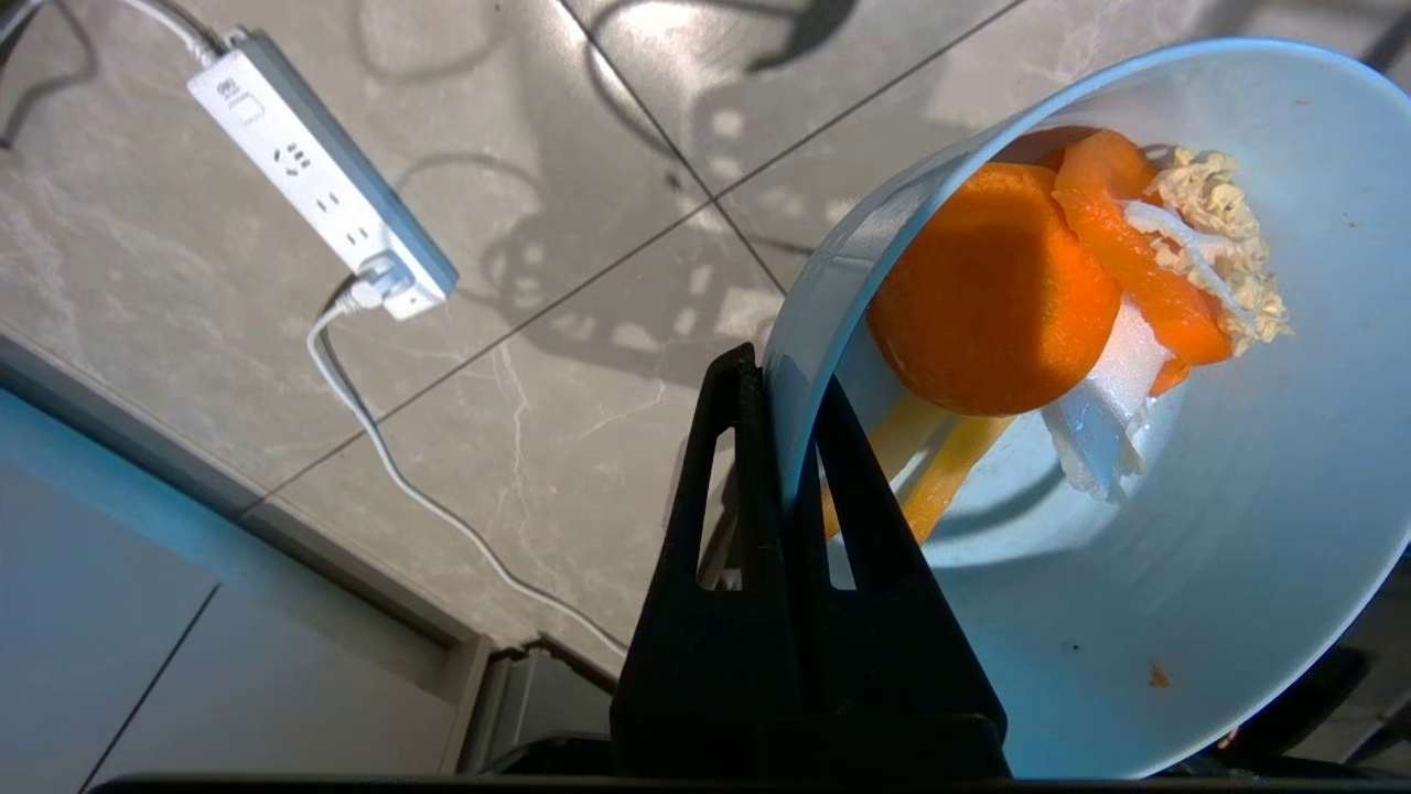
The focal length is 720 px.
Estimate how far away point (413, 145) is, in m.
0.527
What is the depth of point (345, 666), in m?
0.802
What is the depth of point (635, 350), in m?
0.640
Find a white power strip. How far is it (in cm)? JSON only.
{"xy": [251, 92], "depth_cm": 47.5}
